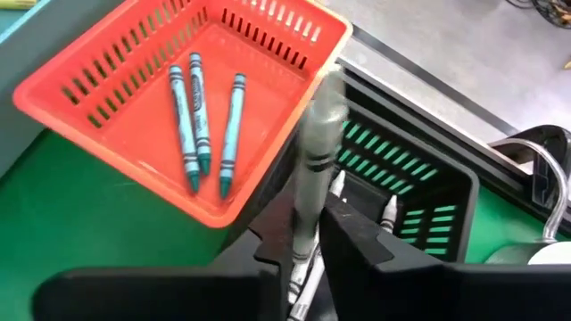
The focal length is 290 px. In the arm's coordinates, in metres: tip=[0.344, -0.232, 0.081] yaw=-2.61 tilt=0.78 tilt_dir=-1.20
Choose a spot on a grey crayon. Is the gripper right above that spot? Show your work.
Grey crayon: at (314, 165)
Going straight down, the gripper lands at: (312, 207)
Error right in the image ≈ -0.008 m
Error up in the image ≈ 0.002 m
Image right, in the arm's axes = (cos(yaw), sin(yaw)) = (cos(-2.61), sin(-2.61)) = (-0.862, -0.507)
Image up, in the arm's axes = (-sin(yaw), cos(yaw)) = (0.507, -0.862)
Move = error right × image right + error up × image up = -0.008 × (-0.862, -0.507) + 0.002 × (0.507, -0.862) = (0.008, 0.002) m
Target = tip + move = (0.344, -0.232) + (0.008, 0.002) = (0.352, -0.230) m
Length of the move = √(0.008² + 0.002²) = 0.008 m
Lined up (within 0.02 m)? 0.008 < 0.02, so yes
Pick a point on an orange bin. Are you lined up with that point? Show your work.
Orange bin: at (143, 89)
Going straight down, the gripper lands at: (312, 207)
Error right in the image ≈ -0.095 m
Error up in the image ≈ 0.092 m
Image right, in the arm's axes = (cos(yaw), sin(yaw)) = (cos(-2.61), sin(-2.61)) = (-0.862, -0.507)
Image up, in the arm's axes = (-sin(yaw), cos(yaw)) = (0.507, -0.862)
Move = error right × image right + error up × image up = -0.095 × (-0.862, -0.507) + 0.092 × (0.507, -0.862) = (0.129, -0.031) m
Target = tip + move = (0.344, -0.232) + (0.129, -0.031) = (0.473, -0.263) m
Length of the move = √(0.129² + (-0.031)²) = 0.133 m
Lined up (within 0.02 m)? 0.133 ≥ 0.02, so no
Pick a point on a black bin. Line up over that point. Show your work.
Black bin: at (406, 193)
Going straight down, the gripper lands at: (312, 207)
Error right in the image ≈ 0.087 m
Error up in the image ≈ 0.031 m
Image right, in the arm's axes = (cos(yaw), sin(yaw)) = (cos(-2.61), sin(-2.61)) = (-0.862, -0.507)
Image up, in the arm's axes = (-sin(yaw), cos(yaw)) = (0.507, -0.862)
Move = error right × image right + error up × image up = 0.087 × (-0.862, -0.507) + 0.031 × (0.507, -0.862) = (-0.059, -0.071) m
Target = tip + move = (0.344, -0.232) + (-0.059, -0.071) = (0.285, -0.303) m
Length of the move = √((-0.059)² + (-0.071)²) = 0.092 m
Lined up before the move (within 0.02 m)? 0.092 ≥ 0.02, so no
